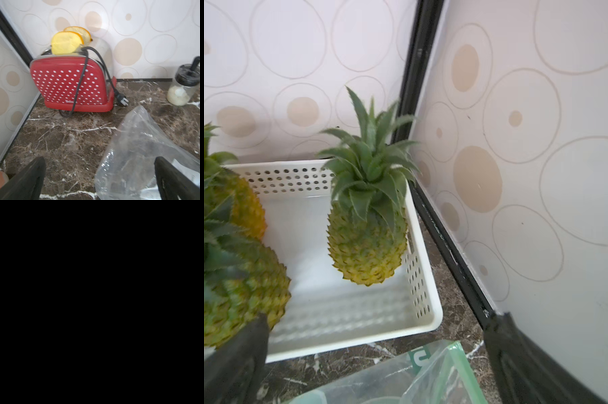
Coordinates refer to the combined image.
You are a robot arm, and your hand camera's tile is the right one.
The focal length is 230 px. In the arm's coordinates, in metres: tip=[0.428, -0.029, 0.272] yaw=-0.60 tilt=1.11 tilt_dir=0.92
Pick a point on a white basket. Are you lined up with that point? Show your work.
White basket: at (293, 179)
Spot straight below the gripper: (358, 366)
Error right in the picture ≈ -0.127 m
Error up in the picture ≈ 0.244 m
Picture right, in the arm's axes = (cos(yaw), sin(yaw)) = (cos(-0.60), sin(-0.60)) = (0.825, -0.565)
Picture up, in the arm's axes = (-sin(yaw), cos(yaw)) = (0.565, 0.825)
Move = error right × picture right + error up × picture up = -0.127 × (0.825, -0.565) + 0.244 × (0.565, 0.825) = (0.033, 0.273) m
New position = tip + move = (0.428, -0.029) + (0.033, 0.273) = (0.461, 0.244) m
Distance to move = √(0.033² + 0.273²) = 0.275 m
Lined up (within 0.02 m)? 0.275 ≥ 0.02, so no
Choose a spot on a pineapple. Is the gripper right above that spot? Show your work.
Pineapple: at (367, 241)
Spot straight below the gripper: (358, 366)
Error right in the picture ≈ 0.000 m
Error up in the picture ≈ 0.098 m
Picture right, in the arm's axes = (cos(yaw), sin(yaw)) = (cos(-0.60), sin(-0.60)) = (0.825, -0.565)
Picture up, in the arm's axes = (-sin(yaw), cos(yaw)) = (0.565, 0.825)
Move = error right × picture right + error up × picture up = 0.000 × (0.825, -0.565) + 0.098 × (0.565, 0.825) = (0.055, 0.081) m
New position = tip + move = (0.428, -0.029) + (0.055, 0.081) = (0.483, 0.052) m
Distance to move = √(0.055² + 0.081²) = 0.098 m
Lined up (within 0.02 m)? 0.098 ≥ 0.02, so no
